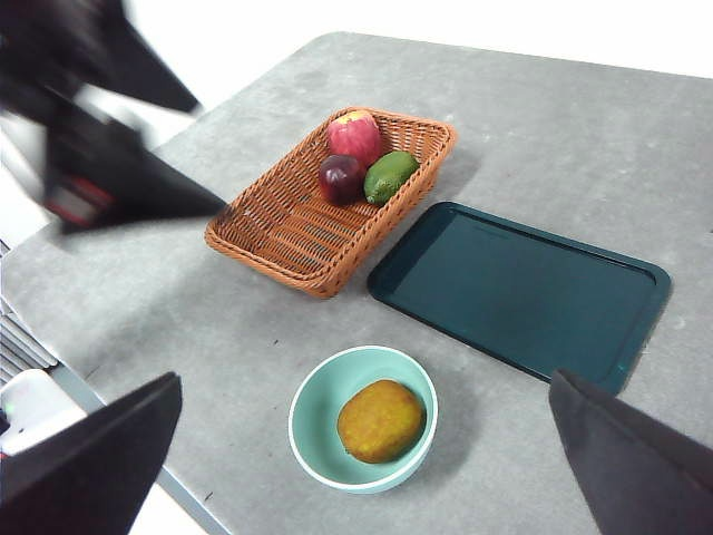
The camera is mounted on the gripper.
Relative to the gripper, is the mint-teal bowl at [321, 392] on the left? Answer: Yes.
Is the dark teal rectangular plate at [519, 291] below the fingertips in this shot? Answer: No.
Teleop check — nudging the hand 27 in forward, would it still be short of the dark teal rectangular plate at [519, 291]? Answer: No.
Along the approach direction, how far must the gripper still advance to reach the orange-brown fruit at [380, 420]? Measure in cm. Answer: 22.5 cm.
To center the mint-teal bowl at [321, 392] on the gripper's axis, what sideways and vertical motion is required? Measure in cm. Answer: Left 3.9 cm, down 19.2 cm.
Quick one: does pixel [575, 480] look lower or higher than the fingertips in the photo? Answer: Lower.
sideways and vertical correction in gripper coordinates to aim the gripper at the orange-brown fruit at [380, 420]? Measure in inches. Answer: Right 0.5 in, down 7.4 in.
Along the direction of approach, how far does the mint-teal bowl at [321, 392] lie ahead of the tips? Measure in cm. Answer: 26.8 cm.
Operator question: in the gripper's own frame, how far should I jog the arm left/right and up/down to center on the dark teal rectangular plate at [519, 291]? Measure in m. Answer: Right 0.154 m, down 0.134 m.
